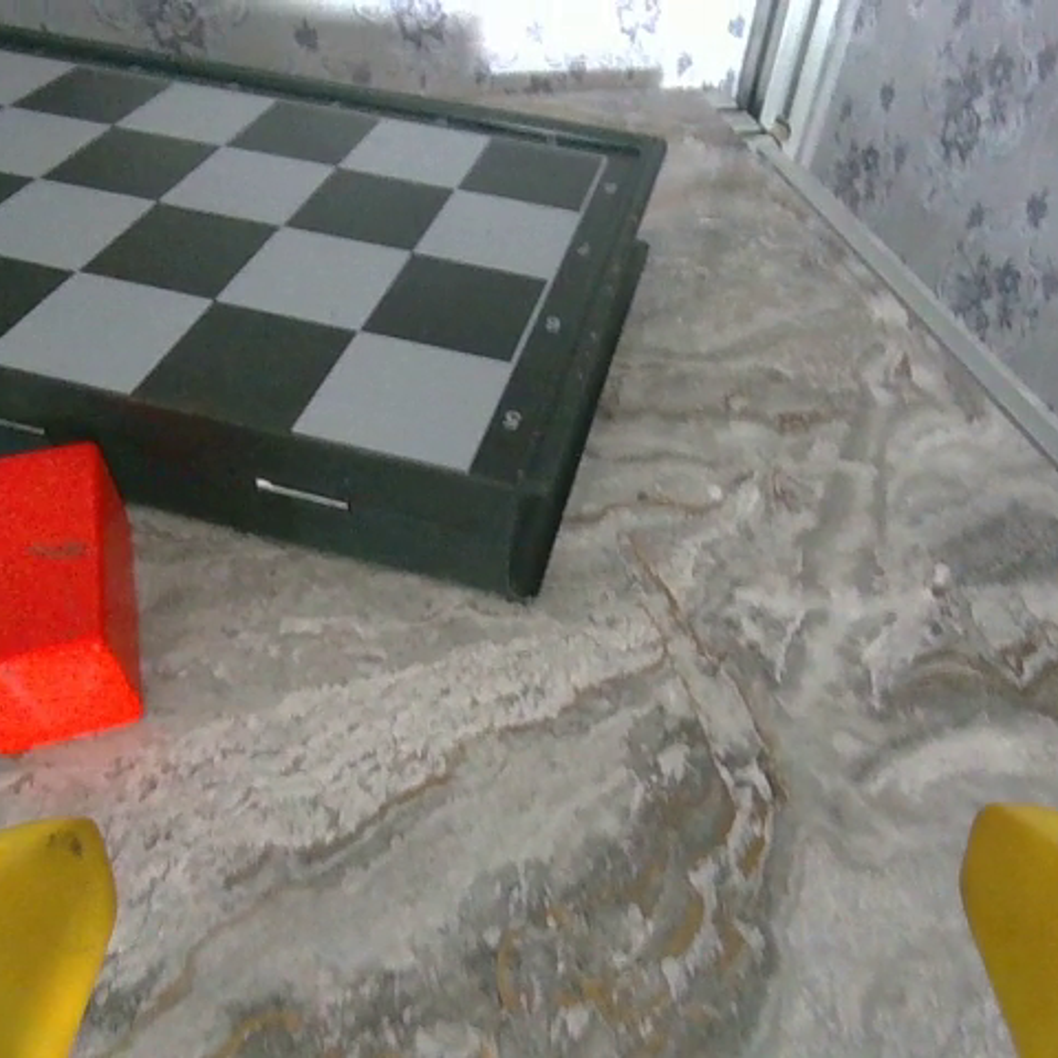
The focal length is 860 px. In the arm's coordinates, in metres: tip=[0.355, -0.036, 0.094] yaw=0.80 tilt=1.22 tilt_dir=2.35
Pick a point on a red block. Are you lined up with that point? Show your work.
Red block: at (40, 594)
Spot straight below the gripper: (516, 1045)
Error right in the image: about -0.095 m
Error up in the image: about 0.071 m
Image right, in the arm's axes = (cos(yaw), sin(yaw)) = (cos(0.80), sin(0.80)) = (0.697, 0.717)
Image up, in the arm's axes = (-sin(yaw), cos(yaw)) = (-0.717, 0.697)
Move = error right * image right + error up * image up = -0.095 * (0.697, 0.717) + 0.071 * (-0.717, 0.697) = (-0.117, -0.019) m
Goal = tip + move = (0.355, -0.036) + (-0.117, -0.019) = (0.238, -0.055) m
Distance to move = sqrt((-0.117)^2 + (-0.019)^2) = 0.119 m
Lined up (within 0.02 m)? 0.119 >= 0.02, so no
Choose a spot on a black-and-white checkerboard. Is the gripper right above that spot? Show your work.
Black-and-white checkerboard: at (241, 245)
Spot straight below the gripper: (516, 1045)
Error right in the image: about -0.079 m
Error up in the image: about 0.185 m
Image right, in the arm's axes = (cos(yaw), sin(yaw)) = (cos(0.80), sin(0.80)) = (0.697, 0.717)
Image up, in the arm's axes = (-sin(yaw), cos(yaw)) = (-0.717, 0.697)
Move = error right * image right + error up * image up = -0.079 * (0.697, 0.717) + 0.185 * (-0.717, 0.697) = (-0.188, 0.072) m
Goal = tip + move = (0.355, -0.036) + (-0.188, 0.072) = (0.167, 0.036) m
Distance to move = sqrt((-0.188)^2 + 0.072^2) = 0.201 m
Lined up (within 0.02 m)? 0.201 >= 0.02, so no
